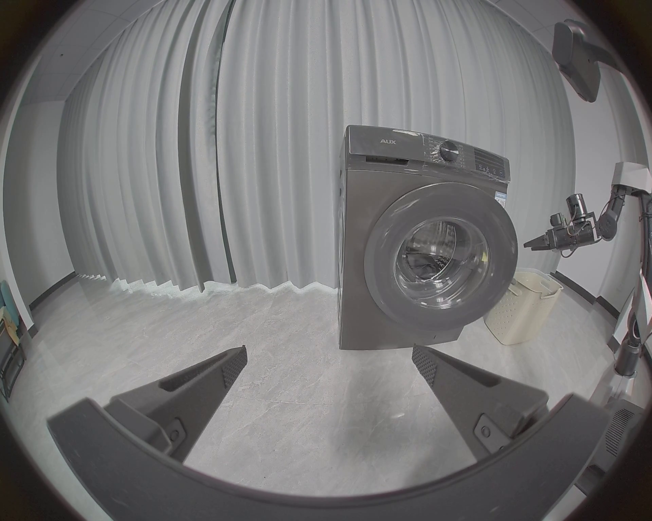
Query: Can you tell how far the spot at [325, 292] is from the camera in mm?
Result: Its depth is about 1169 millimetres.
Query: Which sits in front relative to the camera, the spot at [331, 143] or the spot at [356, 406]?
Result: The spot at [356, 406] is closest.
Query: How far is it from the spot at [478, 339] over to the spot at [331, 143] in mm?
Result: Roughly 1290 millimetres in a straight line.
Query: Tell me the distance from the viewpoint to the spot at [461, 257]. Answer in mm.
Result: Depth: 542 millimetres.
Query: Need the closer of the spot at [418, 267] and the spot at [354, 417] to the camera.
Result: The spot at [354, 417] is nearer the lens.
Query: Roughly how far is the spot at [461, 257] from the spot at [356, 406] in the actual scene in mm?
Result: My estimate is 650 millimetres.
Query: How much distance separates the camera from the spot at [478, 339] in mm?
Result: 697 millimetres or so.
